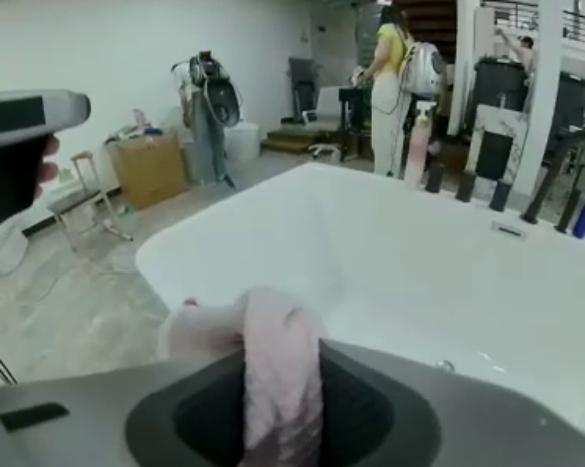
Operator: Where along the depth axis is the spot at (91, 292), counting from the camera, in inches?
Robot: Roughly 45.7 inches
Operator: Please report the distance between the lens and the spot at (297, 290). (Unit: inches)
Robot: Roughly 31.4 inches
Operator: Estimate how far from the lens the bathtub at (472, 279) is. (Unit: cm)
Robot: Roughly 62.1 centimetres
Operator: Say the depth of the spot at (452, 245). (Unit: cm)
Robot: Roughly 64.0 centimetres
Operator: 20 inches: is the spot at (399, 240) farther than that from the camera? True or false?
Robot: True
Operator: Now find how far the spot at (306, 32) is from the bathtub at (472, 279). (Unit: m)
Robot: Roughly 4.947 metres
